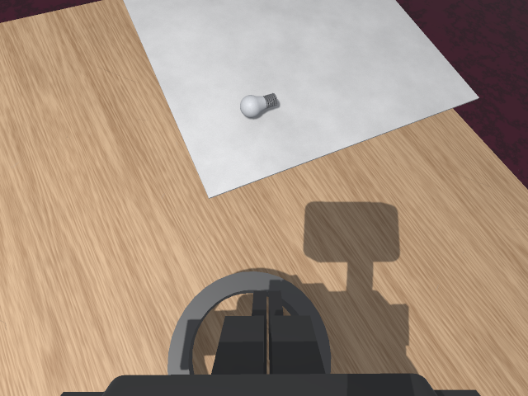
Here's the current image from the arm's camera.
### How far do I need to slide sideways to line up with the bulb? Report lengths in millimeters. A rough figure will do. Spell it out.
left nine millimetres

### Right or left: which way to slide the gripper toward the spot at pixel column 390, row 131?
right

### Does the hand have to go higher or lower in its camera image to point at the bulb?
up

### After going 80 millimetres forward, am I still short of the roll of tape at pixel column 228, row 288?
no

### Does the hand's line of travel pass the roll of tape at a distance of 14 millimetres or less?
no

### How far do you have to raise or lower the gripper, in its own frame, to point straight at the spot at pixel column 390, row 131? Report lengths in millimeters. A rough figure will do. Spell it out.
up one hundred two millimetres

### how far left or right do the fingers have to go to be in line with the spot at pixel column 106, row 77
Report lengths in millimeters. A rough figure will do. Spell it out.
left one hundred fifty millimetres

